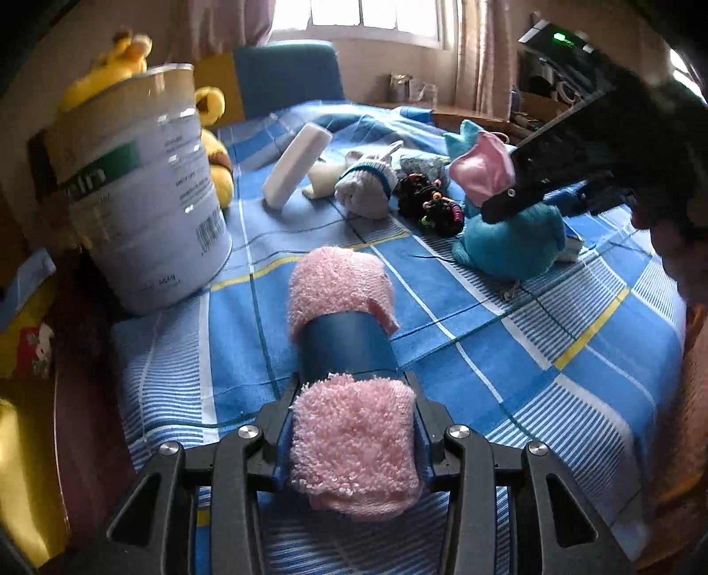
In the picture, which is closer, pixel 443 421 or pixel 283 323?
pixel 443 421

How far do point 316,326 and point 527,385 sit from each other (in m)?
0.111

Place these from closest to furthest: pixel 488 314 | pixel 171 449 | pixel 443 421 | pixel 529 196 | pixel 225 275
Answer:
pixel 171 449
pixel 443 421
pixel 529 196
pixel 488 314
pixel 225 275

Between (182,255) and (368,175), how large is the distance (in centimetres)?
16.9

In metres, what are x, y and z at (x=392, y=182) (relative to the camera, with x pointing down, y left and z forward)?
(-0.120, -0.039, 0.237)

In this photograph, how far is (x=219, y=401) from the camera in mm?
119

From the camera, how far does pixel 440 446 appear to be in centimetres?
7.1

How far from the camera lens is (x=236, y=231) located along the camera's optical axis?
23.8 centimetres

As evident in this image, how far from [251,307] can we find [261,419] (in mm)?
97

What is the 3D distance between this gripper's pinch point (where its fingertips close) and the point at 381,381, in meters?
0.042

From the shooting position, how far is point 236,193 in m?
0.309

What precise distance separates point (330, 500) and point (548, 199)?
0.230m

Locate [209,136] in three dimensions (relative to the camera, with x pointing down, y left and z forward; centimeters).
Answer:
(-20.8, 17.1, 24.6)

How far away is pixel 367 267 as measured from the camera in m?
0.129

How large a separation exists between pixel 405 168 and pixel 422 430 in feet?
0.928

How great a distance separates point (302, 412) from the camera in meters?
0.087

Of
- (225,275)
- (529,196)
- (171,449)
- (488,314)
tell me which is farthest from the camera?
(225,275)

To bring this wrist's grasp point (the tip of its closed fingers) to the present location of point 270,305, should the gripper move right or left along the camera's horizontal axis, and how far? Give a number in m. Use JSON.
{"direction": "left", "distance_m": 0.051}

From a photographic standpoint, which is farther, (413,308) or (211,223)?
(211,223)

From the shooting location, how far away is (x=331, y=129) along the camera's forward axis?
471 mm

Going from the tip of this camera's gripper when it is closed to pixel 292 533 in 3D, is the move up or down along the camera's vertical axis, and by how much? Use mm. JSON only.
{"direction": "down", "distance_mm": 51}

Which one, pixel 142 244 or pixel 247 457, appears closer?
pixel 247 457

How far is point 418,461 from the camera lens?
7.4 cm

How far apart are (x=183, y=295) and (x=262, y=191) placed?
0.165 m

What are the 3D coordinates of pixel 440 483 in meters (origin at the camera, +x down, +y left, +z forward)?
(0.050, -0.025, 0.063)

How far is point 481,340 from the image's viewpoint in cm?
13.9

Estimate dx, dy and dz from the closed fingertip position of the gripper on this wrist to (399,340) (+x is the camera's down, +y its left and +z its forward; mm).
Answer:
(-18, -26, 12)
